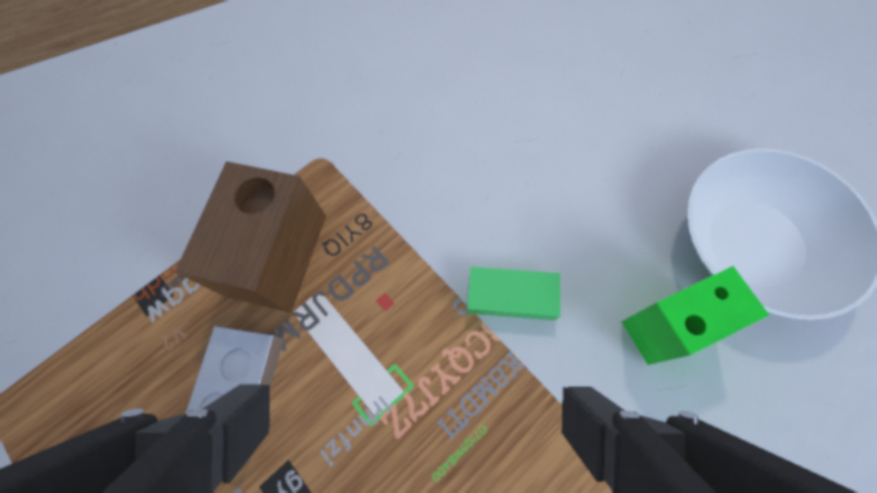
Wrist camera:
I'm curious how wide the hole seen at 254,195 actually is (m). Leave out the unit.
0.030
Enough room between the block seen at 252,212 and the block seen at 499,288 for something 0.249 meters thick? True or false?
False
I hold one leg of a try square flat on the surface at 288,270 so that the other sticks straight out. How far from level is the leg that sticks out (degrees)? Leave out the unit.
0
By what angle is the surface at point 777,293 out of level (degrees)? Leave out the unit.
35
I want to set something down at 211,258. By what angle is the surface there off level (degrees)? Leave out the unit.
0
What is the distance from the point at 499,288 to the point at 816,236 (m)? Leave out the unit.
0.267
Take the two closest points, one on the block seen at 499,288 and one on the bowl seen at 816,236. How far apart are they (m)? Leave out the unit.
0.102
